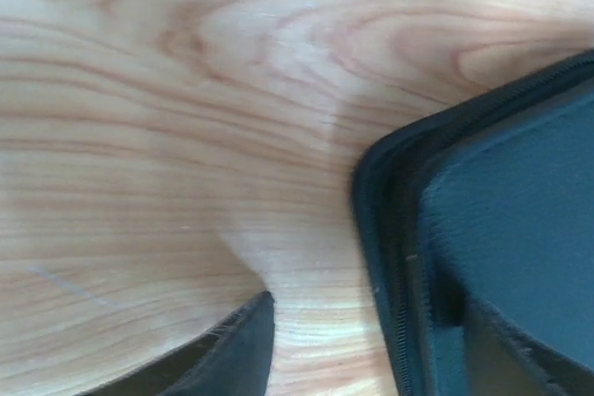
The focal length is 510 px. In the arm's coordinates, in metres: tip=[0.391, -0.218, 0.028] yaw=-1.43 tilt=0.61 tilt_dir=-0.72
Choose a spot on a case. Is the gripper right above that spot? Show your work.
Case: pixel (546, 175)
Spot straight below the gripper: (343, 280)
Error right in the picture ≈ 0.059 m
Error up in the picture ≈ 0.034 m
Picture right, in the arm's axes = (cos(yaw), sin(yaw)) = (cos(-1.43), sin(-1.43)) = (0.140, -0.990)
Picture up, in the arm's axes = (-sin(yaw), cos(yaw)) = (0.990, 0.140)
Move = error right · picture right + error up · picture up = 0.059 · (0.140, -0.990) + 0.034 · (0.990, 0.140) = (0.042, -0.054) m
New position = tip + move = (0.391, -0.218) + (0.042, -0.054) = (0.433, -0.272) m
Distance to move = √(0.042² + (-0.054)²) = 0.068 m
Lined up (within 0.02 m)? 0.068 ≥ 0.02, so no
